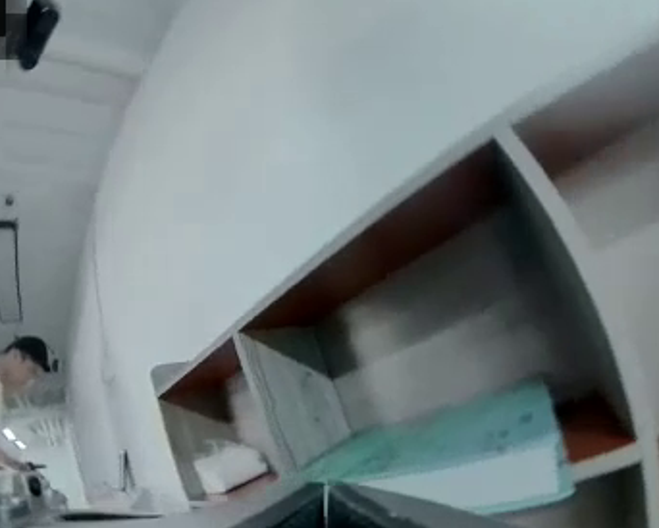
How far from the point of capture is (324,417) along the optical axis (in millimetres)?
336

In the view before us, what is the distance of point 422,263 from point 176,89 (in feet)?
3.33

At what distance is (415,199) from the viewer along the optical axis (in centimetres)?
22.2

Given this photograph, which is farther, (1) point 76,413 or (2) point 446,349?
(1) point 76,413

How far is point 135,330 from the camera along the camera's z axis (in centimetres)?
91.3

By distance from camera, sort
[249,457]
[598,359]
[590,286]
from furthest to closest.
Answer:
[249,457]
[598,359]
[590,286]

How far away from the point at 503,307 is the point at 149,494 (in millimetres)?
1391

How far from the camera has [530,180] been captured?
162 mm

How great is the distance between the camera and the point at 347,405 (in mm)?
361

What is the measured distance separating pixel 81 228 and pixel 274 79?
2.12 metres

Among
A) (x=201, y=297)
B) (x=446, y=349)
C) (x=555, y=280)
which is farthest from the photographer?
(x=201, y=297)

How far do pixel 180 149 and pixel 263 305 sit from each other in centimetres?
71.1

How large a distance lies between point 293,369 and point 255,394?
0.231ft

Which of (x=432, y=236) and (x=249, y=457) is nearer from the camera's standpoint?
(x=432, y=236)

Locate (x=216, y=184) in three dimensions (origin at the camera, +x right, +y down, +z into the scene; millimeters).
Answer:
(-241, -181, 627)

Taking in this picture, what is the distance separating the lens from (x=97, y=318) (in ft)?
4.56

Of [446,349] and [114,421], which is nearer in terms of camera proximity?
[446,349]

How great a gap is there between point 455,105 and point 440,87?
0.116ft

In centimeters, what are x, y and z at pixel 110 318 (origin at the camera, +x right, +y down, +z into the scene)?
(-102.3, 20.4, 115.9)

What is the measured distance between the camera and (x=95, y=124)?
1371 mm

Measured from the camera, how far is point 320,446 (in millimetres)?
303

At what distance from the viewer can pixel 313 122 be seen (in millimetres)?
466

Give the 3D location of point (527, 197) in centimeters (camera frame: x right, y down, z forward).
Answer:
(13.7, -5.3, 18.9)
